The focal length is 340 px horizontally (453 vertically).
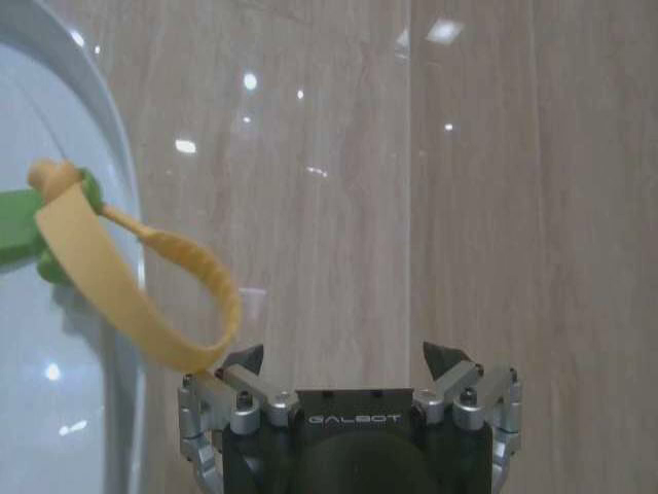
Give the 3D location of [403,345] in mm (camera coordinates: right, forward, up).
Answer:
(113, 509, -105)

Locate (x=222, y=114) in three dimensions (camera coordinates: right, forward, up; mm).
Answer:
(-151, 473, 146)

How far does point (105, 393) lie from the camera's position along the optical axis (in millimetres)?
124

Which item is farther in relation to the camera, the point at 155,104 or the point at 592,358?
the point at 155,104

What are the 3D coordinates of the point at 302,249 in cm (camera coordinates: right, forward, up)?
(-3.8, 48.3, 0.4)

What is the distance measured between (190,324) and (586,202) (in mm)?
435

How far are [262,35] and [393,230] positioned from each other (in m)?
0.297

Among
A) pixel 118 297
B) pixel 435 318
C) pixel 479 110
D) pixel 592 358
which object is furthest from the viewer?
pixel 435 318

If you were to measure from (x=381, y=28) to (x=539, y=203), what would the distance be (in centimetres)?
37.7

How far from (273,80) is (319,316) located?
27.0 centimetres

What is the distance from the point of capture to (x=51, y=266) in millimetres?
123

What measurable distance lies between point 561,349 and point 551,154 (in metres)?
0.130

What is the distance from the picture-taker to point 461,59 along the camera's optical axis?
0.442 m

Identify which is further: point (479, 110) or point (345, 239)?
point (345, 239)

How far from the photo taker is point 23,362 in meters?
0.120

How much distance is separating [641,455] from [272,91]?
0.490m

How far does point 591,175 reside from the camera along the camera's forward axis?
0.266m

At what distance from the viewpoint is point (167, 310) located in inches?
16.89

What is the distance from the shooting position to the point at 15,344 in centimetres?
12.1

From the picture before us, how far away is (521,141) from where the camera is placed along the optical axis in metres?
0.336

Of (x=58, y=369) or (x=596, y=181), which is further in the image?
(x=596, y=181)

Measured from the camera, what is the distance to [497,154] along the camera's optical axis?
36.8 centimetres

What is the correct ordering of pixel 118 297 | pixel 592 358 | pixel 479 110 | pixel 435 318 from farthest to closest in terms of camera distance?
1. pixel 435 318
2. pixel 479 110
3. pixel 592 358
4. pixel 118 297
